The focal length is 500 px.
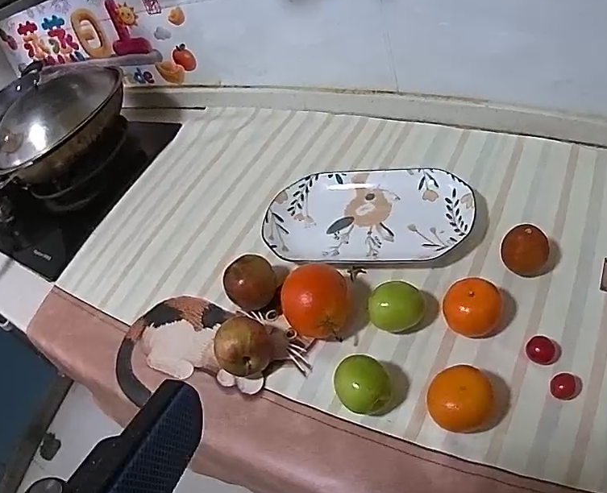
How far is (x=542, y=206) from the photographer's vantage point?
1.887 feet

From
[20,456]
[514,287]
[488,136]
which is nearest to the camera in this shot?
[514,287]

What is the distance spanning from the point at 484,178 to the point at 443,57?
0.615 ft

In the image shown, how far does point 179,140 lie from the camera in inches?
36.36

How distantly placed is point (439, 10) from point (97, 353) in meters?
0.655

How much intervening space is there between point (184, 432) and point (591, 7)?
2.041 ft

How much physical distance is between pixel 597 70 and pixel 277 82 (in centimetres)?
53.5

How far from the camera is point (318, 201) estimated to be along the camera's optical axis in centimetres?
68.4

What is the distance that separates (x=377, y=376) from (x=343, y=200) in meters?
0.287

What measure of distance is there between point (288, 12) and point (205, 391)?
22.16 inches

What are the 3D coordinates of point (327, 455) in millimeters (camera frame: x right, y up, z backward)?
(17, -204, -460)

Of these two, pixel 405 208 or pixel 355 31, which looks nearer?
pixel 405 208

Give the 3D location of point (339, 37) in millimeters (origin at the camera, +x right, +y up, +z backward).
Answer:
(46, 319, -718)

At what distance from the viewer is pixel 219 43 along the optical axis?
0.846 m

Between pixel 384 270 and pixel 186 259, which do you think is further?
pixel 186 259

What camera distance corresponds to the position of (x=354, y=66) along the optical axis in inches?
29.46

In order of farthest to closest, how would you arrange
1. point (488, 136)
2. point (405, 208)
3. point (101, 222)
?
point (101, 222) > point (488, 136) > point (405, 208)

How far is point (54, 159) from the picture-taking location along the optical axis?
781mm

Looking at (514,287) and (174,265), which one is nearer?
(514,287)

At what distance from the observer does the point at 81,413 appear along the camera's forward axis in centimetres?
154.6

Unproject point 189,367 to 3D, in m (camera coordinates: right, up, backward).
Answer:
(-0.140, -0.143, -0.579)

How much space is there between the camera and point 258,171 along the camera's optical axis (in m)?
0.785

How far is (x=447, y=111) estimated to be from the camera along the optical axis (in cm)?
71.2
